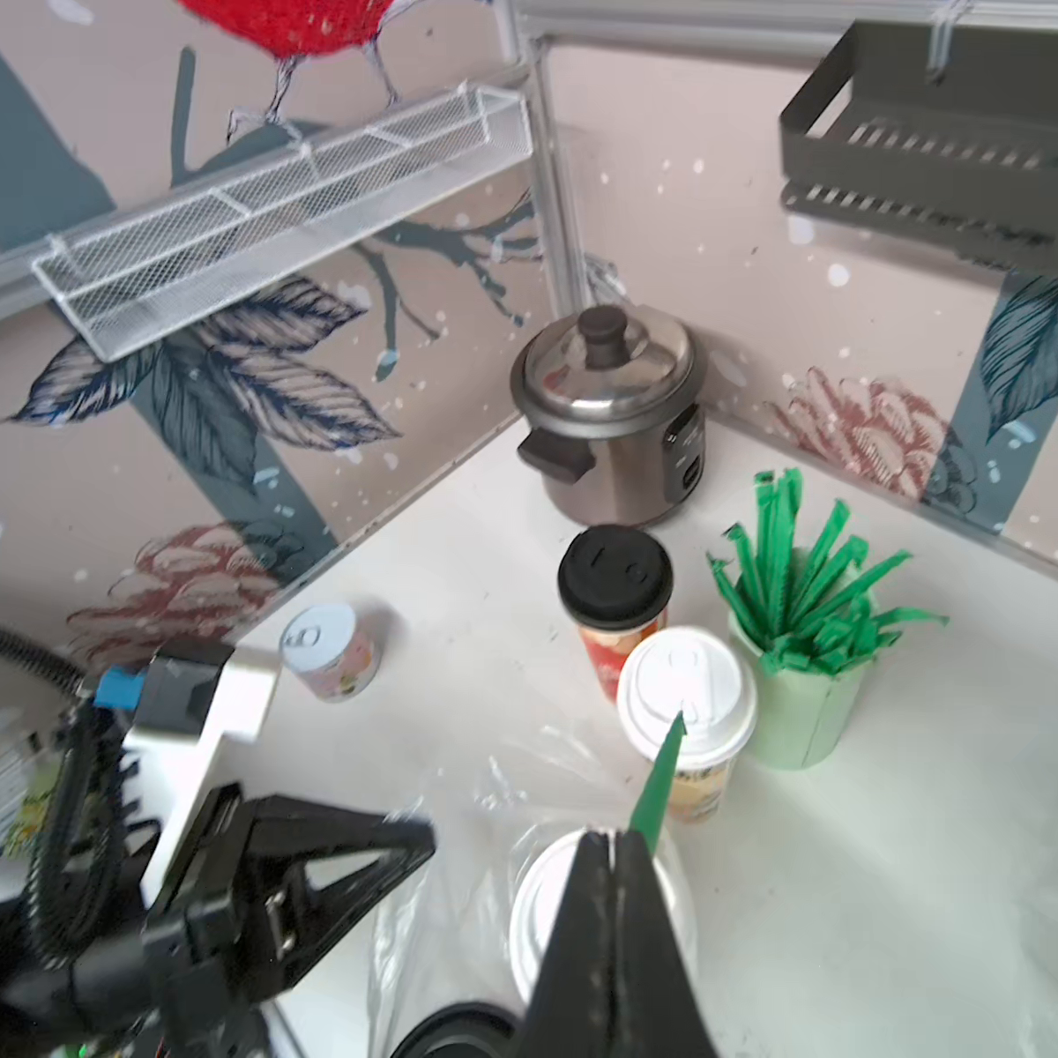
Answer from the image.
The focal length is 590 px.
Prompt: Would a 4.4cm slot accommodate the black lid at (612, 575) widthwise? True or false?
Response: False.

